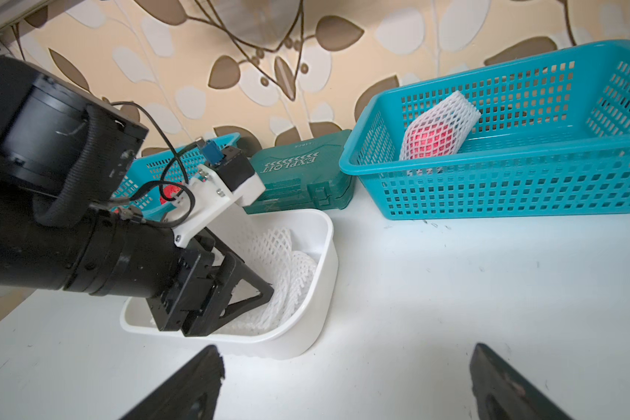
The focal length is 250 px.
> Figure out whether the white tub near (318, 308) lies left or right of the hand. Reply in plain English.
The side of the gripper that the white tub near (318, 308) is on is the left.
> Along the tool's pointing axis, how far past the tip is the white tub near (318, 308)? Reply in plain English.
The remaining forward travel before the fingers are even with the white tub near (318, 308) is 12.9 centimeters.
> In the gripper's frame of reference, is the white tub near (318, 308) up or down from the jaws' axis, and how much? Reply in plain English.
For the arm to point straight at the white tub near (318, 308), its up/down shift in the end effector's frame is 10.6 centimeters down.
